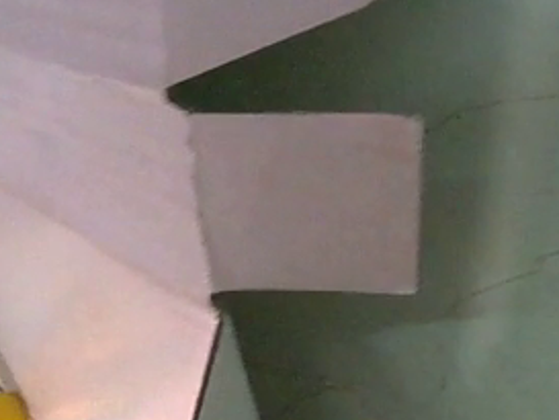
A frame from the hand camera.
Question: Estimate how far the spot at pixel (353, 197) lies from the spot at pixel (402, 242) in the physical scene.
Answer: 11mm

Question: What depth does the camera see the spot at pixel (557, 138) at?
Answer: 106mm

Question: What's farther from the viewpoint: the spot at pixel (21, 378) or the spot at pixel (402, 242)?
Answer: The spot at pixel (21, 378)

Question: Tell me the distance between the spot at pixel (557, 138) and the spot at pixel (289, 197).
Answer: 50mm

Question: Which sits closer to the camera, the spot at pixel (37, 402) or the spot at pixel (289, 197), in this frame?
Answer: The spot at pixel (289, 197)

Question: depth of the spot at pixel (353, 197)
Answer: 134mm

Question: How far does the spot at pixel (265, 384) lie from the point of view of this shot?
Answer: 175mm

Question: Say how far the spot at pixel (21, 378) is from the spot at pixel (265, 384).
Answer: 146mm

